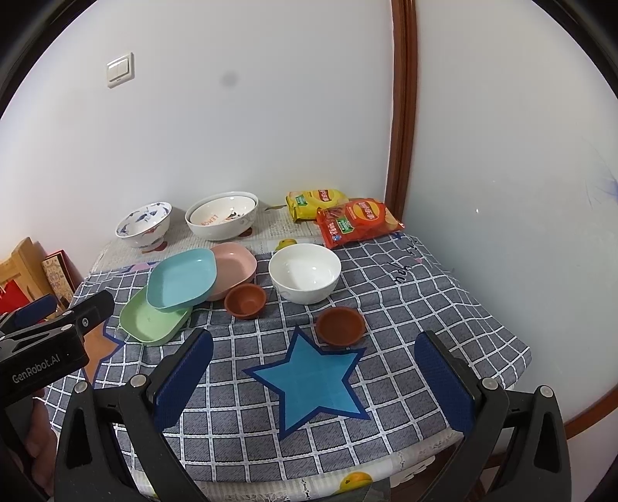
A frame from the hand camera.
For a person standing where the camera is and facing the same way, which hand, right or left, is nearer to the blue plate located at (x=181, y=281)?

left

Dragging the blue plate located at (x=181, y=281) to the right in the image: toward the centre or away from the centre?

toward the centre

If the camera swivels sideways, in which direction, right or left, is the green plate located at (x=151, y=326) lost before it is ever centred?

right

